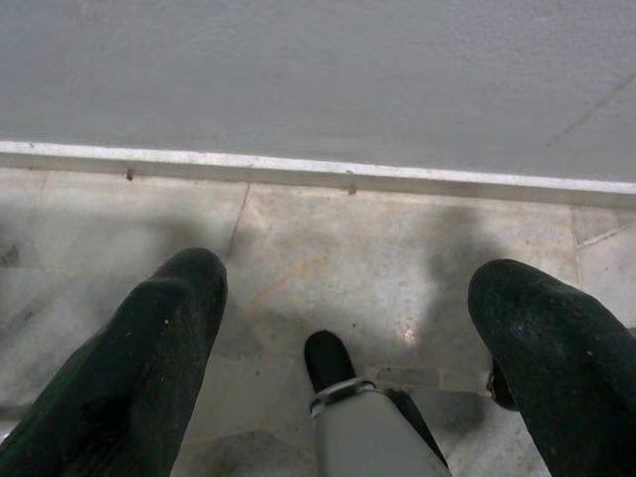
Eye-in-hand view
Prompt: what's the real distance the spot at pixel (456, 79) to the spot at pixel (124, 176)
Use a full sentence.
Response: The distance of the spot at pixel (456, 79) from the spot at pixel (124, 176) is about 0.558 m.

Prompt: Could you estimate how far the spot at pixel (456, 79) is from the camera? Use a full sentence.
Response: Measured from the camera, the spot at pixel (456, 79) is 0.337 m away.

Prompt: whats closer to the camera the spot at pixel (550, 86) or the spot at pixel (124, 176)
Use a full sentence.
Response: Between the spot at pixel (550, 86) and the spot at pixel (124, 176), the one closer to the camera is the spot at pixel (550, 86).

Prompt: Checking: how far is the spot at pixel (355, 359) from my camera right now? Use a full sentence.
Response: Seen from the camera, the spot at pixel (355, 359) lies at a depth of 0.640 m.

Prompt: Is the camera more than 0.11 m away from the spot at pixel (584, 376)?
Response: no

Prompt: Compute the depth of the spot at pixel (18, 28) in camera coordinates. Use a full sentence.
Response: Measured from the camera, the spot at pixel (18, 28) is 0.306 m away.

